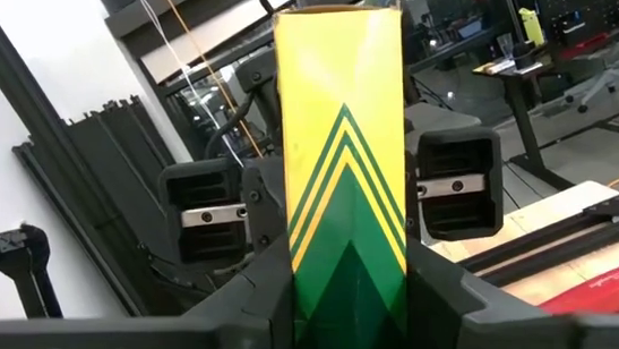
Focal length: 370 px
**Am I right that the surface at column 259, row 210 is closer to the camera than the surface at column 242, row 6, or not? Answer yes or no.**
yes

**Work out which of the surface at column 118, row 83 and the surface at column 149, row 273 is closer to the camera. Reply in plain English.**
Of the surface at column 118, row 83 and the surface at column 149, row 273, the one in front from the camera's view is the surface at column 149, row 273.

**Quick one: depth of the surface at column 56, row 189? Reply in plain English.**
Looking through the camera, the surface at column 56, row 189 is about 2.69m away.

**Could you tell me how far apart the surface at column 56, row 189 and the surface at column 259, row 210 really are? Reply in plain English.**
The distance separating the surface at column 56, row 189 and the surface at column 259, row 210 is roughly 3.10m.

**Give the depth of the surface at column 579, row 179 relative to the camera. Reply in plain English.**
The surface at column 579, row 179 appears at a camera distance of 2.17m.

